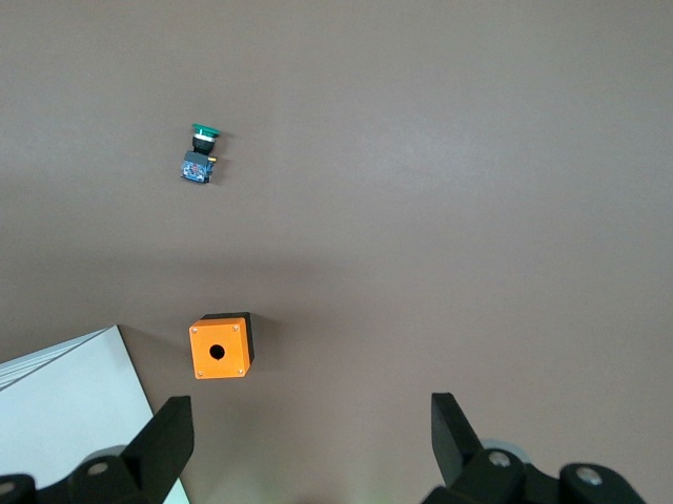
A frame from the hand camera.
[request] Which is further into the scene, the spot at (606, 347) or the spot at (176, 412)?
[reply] The spot at (606, 347)
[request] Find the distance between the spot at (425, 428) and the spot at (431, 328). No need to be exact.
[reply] Roughly 17 cm
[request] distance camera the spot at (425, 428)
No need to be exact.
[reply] Roughly 65 cm
